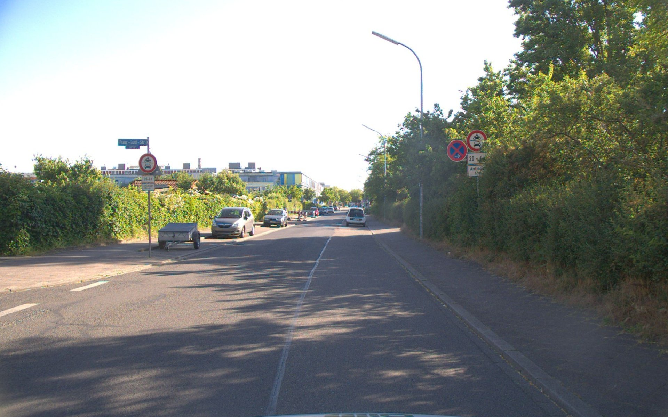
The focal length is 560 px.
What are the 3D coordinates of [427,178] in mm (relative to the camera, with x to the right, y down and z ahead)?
(4166, -1192, 26675)

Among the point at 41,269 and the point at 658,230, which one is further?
the point at 41,269

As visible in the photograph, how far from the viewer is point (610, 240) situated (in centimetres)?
783

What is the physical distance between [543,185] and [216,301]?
6560 millimetres

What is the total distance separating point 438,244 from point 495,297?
35.2ft

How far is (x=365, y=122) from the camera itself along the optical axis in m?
54.9

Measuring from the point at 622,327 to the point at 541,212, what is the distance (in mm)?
4108

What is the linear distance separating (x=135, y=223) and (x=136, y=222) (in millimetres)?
590

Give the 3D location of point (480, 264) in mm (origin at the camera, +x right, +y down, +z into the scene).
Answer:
(3429, 1379, 13632)

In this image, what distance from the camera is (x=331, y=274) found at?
41.3 ft

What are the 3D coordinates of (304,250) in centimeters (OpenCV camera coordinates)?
(-119, 146, 1903)

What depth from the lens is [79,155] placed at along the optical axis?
36.0 metres

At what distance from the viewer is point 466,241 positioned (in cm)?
1662

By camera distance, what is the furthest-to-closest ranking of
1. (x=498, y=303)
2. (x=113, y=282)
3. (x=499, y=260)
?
(x=499, y=260), (x=113, y=282), (x=498, y=303)

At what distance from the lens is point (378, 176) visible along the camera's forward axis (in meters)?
66.1

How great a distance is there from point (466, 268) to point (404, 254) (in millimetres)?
4256

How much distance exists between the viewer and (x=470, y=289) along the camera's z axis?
10.1 meters

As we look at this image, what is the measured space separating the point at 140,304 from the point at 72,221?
1242 cm

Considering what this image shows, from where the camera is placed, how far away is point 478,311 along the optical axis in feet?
26.3

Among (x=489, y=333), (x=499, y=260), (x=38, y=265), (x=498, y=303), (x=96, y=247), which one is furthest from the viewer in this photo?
(x=96, y=247)

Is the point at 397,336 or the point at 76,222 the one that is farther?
the point at 76,222

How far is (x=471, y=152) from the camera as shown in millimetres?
15990

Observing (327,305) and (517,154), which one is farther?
(517,154)
